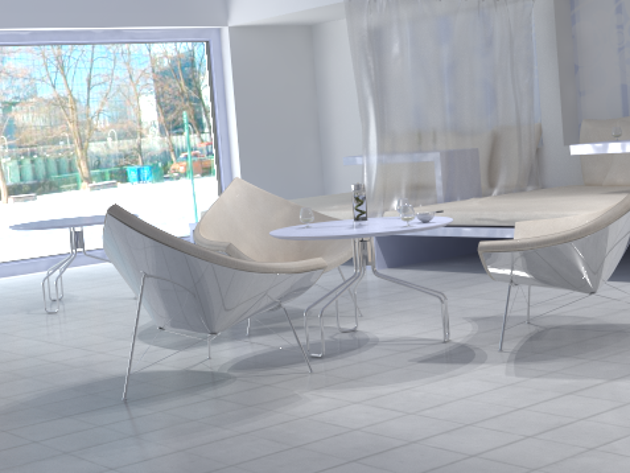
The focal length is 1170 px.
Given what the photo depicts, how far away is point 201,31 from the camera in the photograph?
10.6 m

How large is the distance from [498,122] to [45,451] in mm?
5735

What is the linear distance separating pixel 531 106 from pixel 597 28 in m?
0.78

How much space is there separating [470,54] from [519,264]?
408 cm

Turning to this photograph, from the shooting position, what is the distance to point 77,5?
31.7ft

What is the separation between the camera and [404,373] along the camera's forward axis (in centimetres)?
464

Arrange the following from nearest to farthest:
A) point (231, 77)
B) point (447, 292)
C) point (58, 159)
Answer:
1. point (447, 292)
2. point (231, 77)
3. point (58, 159)

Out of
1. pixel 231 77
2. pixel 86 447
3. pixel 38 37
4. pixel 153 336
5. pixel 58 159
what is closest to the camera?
pixel 86 447

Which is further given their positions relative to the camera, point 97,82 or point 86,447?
point 97,82

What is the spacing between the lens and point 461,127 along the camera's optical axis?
863cm

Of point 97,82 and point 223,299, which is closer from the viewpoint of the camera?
point 223,299

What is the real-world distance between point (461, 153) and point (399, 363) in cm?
405

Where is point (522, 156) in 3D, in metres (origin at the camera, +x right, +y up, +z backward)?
(1.59, 0.62, -9.11)

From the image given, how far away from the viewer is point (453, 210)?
7474mm

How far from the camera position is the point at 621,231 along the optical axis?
15.8 feet

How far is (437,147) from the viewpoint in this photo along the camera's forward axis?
8408 millimetres

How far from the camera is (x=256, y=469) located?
11.3 feet

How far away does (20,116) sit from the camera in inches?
443

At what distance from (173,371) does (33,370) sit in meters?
0.72

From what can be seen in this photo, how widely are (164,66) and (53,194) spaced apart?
1.89 metres

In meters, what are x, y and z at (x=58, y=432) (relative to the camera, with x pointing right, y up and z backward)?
(-0.90, -0.68, -4.08)

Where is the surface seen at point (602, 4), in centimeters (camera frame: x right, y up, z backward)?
(219, 177, -900)

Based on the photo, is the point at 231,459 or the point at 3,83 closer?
the point at 231,459
